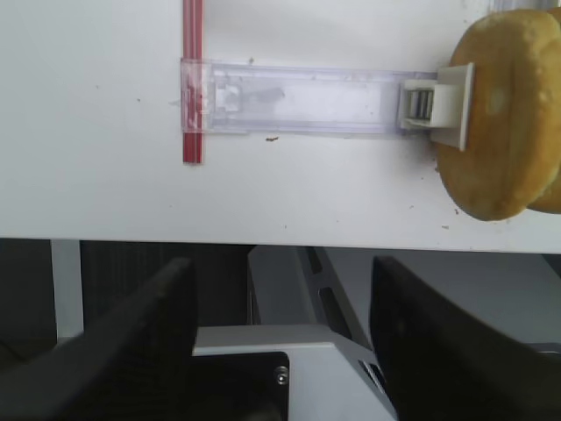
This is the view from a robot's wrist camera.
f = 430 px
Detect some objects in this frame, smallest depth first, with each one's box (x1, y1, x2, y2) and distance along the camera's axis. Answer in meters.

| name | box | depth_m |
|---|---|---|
| white plastic clip | [400, 63, 474, 151] | 0.200 |
| red pencil | [182, 0, 202, 163] | 0.229 |
| clear plastic case | [181, 0, 559, 134] | 0.234 |

